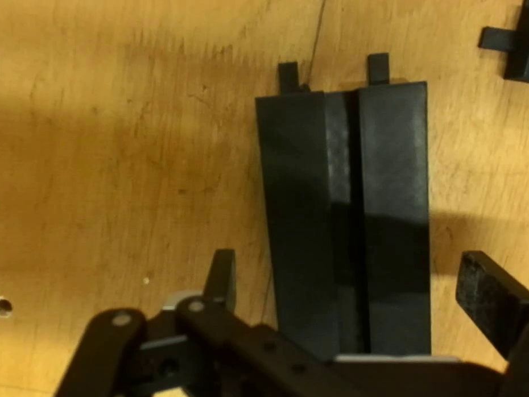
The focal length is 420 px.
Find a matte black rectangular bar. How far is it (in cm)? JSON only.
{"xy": [393, 104], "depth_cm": 14.8}
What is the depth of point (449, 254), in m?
0.183
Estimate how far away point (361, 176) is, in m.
0.156
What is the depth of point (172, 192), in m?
0.178
